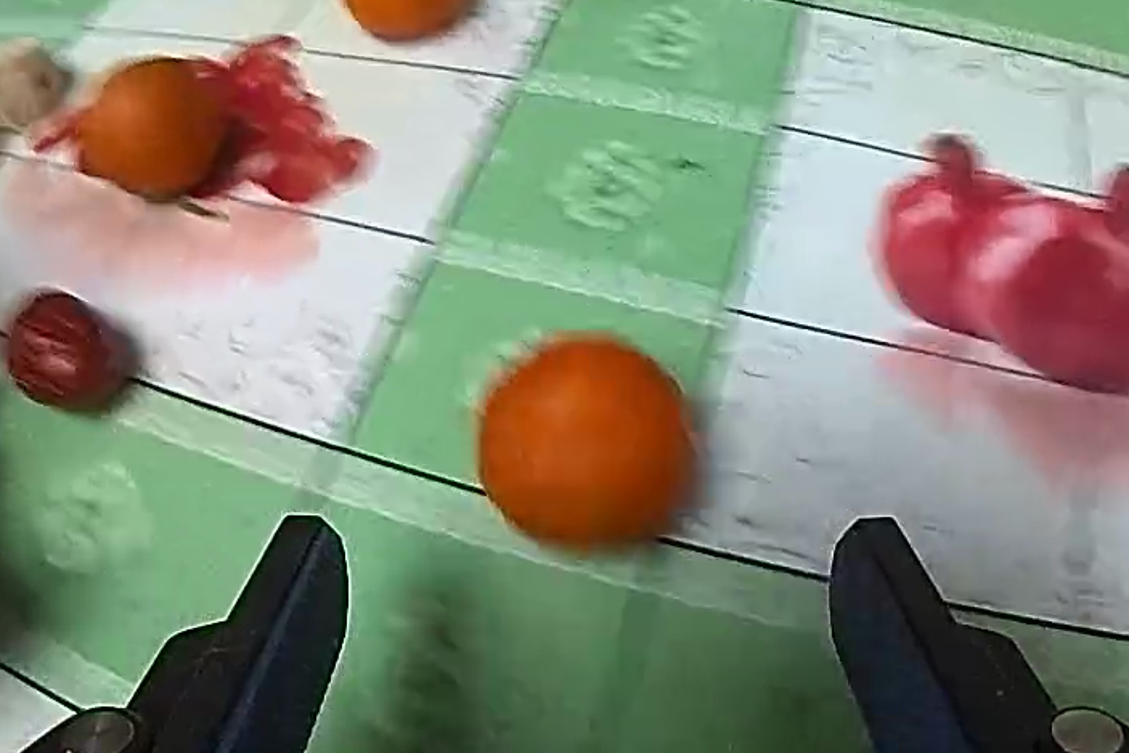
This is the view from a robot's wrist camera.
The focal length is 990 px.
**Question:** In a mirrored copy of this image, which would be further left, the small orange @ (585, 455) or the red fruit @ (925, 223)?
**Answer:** the red fruit

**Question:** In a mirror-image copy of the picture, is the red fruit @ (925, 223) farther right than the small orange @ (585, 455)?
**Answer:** no

